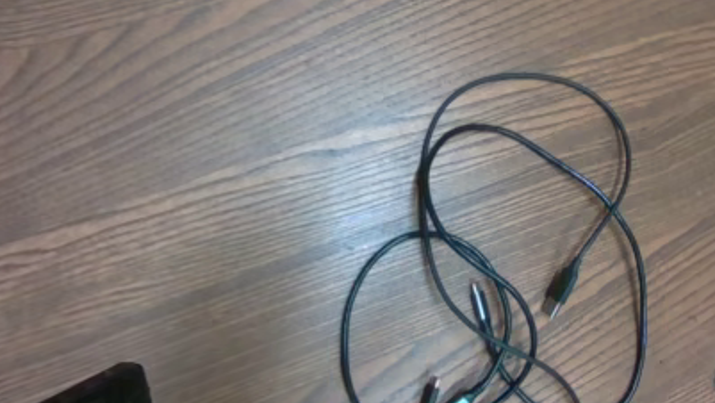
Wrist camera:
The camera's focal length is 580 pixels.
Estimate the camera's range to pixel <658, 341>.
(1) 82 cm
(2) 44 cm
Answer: (2) 44 cm
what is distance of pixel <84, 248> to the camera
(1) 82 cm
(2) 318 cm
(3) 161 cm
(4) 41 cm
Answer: (4) 41 cm
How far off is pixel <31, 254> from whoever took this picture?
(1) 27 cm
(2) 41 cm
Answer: (2) 41 cm
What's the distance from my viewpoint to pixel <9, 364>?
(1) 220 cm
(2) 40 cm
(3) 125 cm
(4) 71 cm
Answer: (2) 40 cm
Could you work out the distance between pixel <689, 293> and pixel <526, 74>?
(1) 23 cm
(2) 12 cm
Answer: (1) 23 cm
